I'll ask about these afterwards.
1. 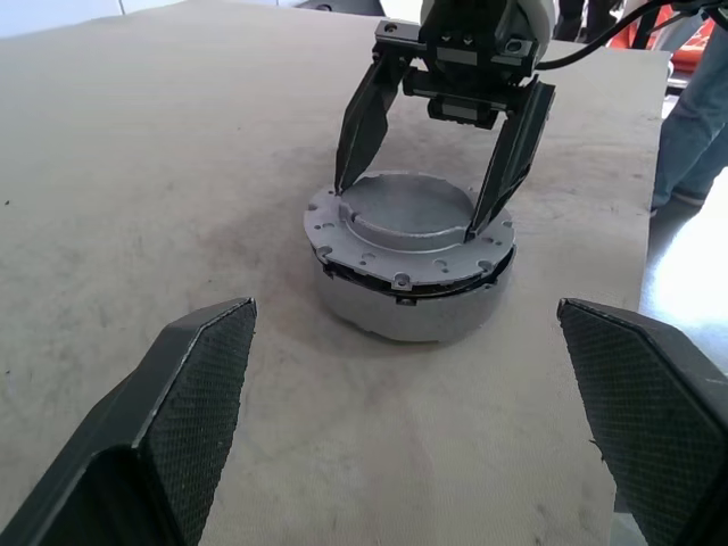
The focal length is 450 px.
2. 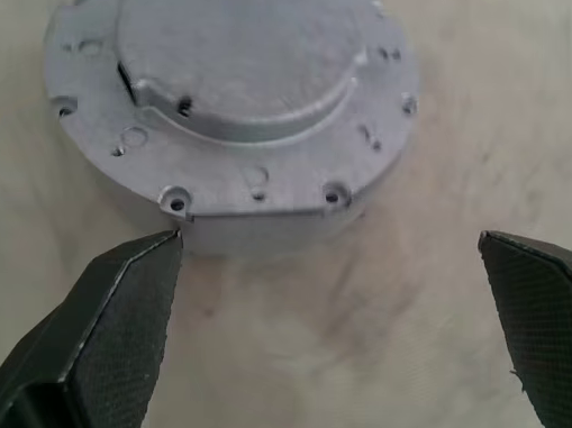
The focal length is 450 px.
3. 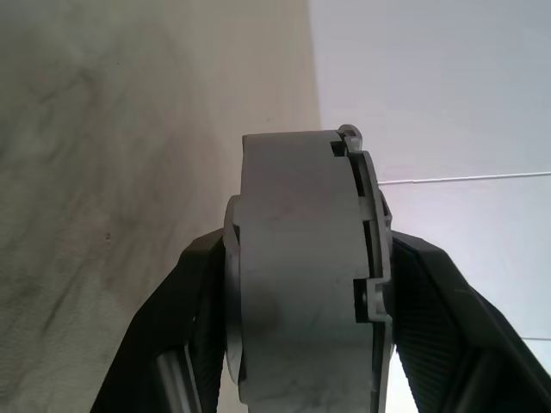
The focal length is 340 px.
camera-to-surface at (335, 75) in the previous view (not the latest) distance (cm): 11
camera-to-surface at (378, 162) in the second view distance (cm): 12
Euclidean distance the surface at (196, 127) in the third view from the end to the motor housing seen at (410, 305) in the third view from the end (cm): 30
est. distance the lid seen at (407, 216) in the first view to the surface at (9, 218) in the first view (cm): 26
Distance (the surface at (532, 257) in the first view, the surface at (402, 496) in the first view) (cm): 15
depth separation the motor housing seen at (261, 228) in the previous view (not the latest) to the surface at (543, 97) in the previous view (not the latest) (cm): 7
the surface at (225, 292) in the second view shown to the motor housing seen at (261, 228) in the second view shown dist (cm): 3
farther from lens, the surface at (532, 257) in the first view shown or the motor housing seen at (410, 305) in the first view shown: surface at (532, 257) in the first view shown
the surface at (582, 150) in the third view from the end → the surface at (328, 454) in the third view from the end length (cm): 32
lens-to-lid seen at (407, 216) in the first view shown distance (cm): 20
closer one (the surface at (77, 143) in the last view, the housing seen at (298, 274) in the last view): housing seen at (298, 274) in the last view
